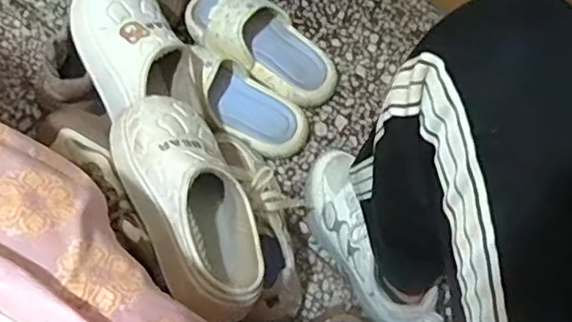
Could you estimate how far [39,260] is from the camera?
1.182 feet

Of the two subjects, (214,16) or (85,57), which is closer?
(85,57)

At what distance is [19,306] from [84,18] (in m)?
0.489

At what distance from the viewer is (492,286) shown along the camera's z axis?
36.5 cm

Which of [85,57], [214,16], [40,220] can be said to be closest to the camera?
[40,220]

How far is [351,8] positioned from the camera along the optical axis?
92.0 cm

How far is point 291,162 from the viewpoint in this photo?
817 millimetres

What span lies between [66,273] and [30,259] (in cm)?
2.6

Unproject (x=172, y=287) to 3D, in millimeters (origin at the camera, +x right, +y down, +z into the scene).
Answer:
(-113, 127, 559)

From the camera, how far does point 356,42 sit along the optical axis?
0.896 metres

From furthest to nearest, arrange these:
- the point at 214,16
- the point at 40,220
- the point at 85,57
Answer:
1. the point at 214,16
2. the point at 85,57
3. the point at 40,220

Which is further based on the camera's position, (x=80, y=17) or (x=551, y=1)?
(x=80, y=17)

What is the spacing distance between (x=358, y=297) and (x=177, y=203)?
297mm

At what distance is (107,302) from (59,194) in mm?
98

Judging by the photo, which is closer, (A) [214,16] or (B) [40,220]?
(B) [40,220]

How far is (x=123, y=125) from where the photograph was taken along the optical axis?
625mm

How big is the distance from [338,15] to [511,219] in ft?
1.912

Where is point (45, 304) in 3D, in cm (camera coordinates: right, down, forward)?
(-13.9, 8.4, 32.4)

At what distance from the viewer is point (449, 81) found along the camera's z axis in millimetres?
375

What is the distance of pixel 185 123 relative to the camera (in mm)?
627

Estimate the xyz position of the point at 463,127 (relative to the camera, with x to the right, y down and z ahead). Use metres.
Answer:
(0.114, -0.020, 0.367)

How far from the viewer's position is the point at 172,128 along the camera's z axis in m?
0.609

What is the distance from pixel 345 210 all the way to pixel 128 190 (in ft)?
0.872
